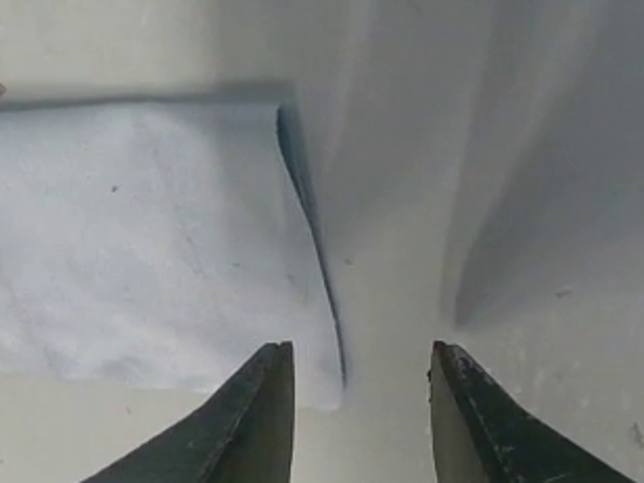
Which one is farther, camera-wise: pixel x=540, y=55 or pixel x=329, y=122?
=> Pixel x=329, y=122.
Could you figure out which of pixel x=130, y=308 and pixel x=507, y=375 is farther away?
=> Farther: pixel x=130, y=308
which one closer to camera, pixel x=341, y=337 or pixel x=573, y=162?
=> Pixel x=573, y=162 is the nearer one.
